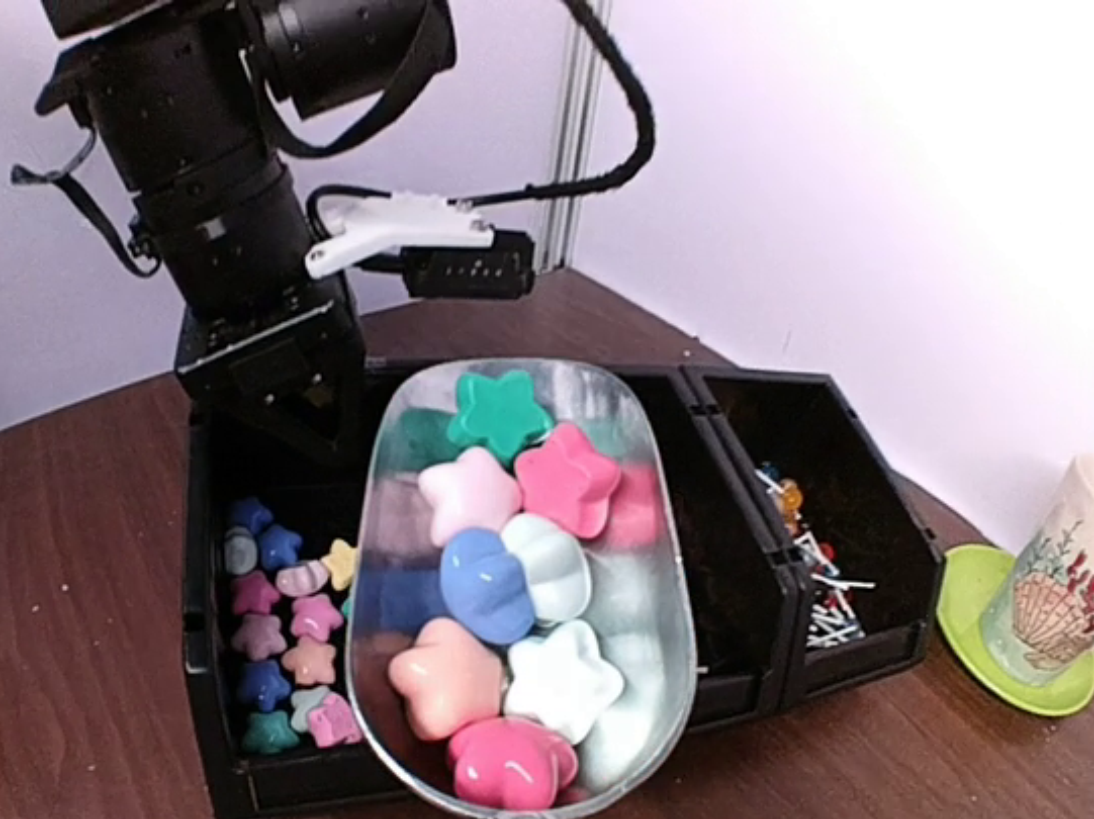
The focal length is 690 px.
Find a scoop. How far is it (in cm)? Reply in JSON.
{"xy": [637, 611], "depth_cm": 12.8}
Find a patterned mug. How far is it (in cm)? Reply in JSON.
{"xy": [1082, 571], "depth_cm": 29.6}
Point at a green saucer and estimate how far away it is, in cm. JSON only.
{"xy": [975, 567], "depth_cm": 42.2}
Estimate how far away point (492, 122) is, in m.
0.65
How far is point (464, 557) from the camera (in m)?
0.13
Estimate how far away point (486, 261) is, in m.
0.26
